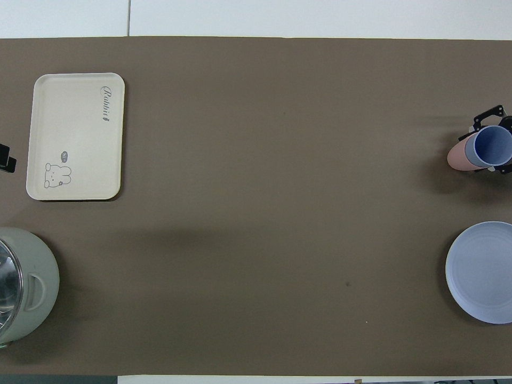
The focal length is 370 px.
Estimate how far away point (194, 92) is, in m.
0.89
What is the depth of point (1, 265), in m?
0.72
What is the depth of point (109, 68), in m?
0.89
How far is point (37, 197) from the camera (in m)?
0.85
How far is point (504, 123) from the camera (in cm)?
75.7
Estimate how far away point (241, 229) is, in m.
0.85
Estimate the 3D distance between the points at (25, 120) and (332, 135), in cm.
73.6
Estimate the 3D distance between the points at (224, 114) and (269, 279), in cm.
40.5
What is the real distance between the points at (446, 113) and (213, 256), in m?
0.65
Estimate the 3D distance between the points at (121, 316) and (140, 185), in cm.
29.7
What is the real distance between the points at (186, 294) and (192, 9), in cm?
69.6
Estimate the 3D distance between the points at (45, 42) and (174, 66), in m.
0.33
